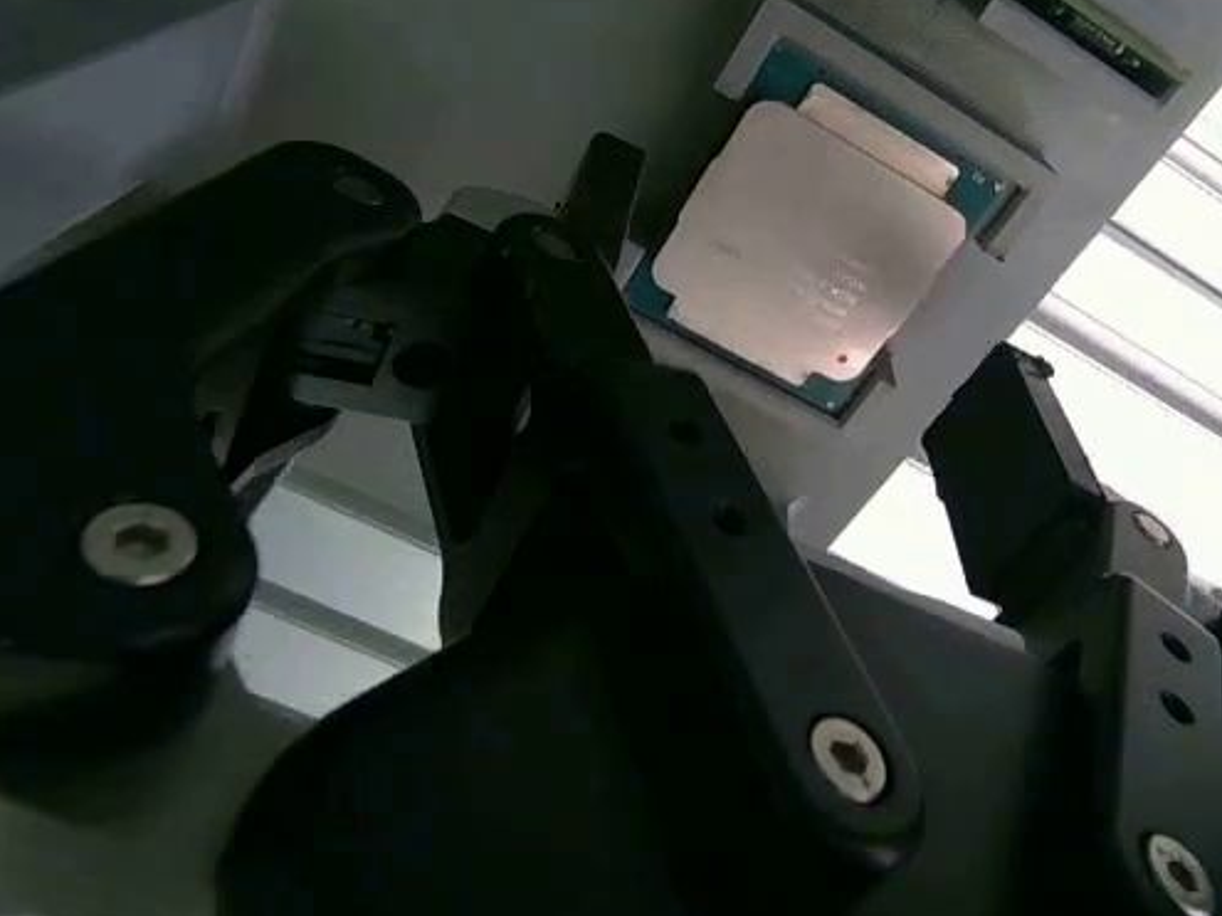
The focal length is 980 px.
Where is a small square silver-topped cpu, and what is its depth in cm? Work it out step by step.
Position in the image: (806, 250)
Opposite edges: (741, 357), (873, 143)
Size in pixels = √((873 - 741)² + (357 - 143)²) = 251 px
True size ≈ 4.4 cm
Distance = focal length × true size / size in pixels = 980 × 4.4 / 251 = 17.2 cm
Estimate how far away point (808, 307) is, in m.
0.17
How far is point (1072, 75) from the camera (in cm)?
14.3
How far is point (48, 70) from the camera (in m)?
0.11
